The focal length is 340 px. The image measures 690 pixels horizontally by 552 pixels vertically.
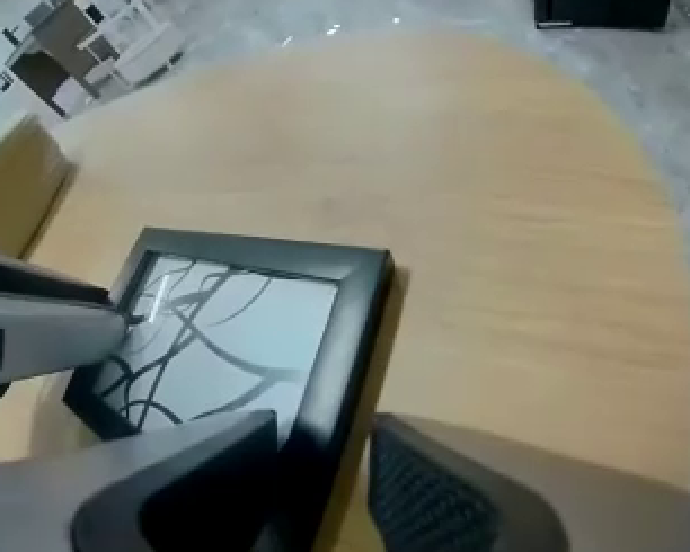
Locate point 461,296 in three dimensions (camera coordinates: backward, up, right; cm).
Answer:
(-11.9, -0.8, 4.2)

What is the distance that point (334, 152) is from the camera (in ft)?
0.57

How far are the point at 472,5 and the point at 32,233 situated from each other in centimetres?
134.3

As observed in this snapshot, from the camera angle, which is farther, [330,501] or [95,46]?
[95,46]

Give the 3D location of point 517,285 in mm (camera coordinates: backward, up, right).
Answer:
(-114, -4, 61)

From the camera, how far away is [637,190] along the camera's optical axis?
0.11 metres

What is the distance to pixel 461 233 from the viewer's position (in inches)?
5.09

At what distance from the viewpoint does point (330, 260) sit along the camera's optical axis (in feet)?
0.43

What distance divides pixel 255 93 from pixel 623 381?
274 mm

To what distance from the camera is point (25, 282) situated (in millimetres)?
148

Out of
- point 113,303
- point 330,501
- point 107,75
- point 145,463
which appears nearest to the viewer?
point 145,463

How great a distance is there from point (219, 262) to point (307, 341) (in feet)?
0.20

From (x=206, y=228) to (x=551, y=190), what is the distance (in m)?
0.17

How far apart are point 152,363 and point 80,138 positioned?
422mm

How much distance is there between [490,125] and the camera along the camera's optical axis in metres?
0.15

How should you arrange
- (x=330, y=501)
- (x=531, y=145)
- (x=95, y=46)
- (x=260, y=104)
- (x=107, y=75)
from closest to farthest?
(x=330, y=501), (x=531, y=145), (x=260, y=104), (x=95, y=46), (x=107, y=75)

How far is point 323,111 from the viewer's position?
193 mm

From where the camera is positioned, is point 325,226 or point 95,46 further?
point 95,46

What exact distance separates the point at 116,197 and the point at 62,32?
2939 mm

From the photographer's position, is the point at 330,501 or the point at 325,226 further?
the point at 325,226

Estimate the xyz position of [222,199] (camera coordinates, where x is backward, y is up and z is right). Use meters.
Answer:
(-0.190, 0.045, -0.073)

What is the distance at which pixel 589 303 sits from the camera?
102 millimetres

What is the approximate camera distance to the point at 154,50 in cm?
152.3
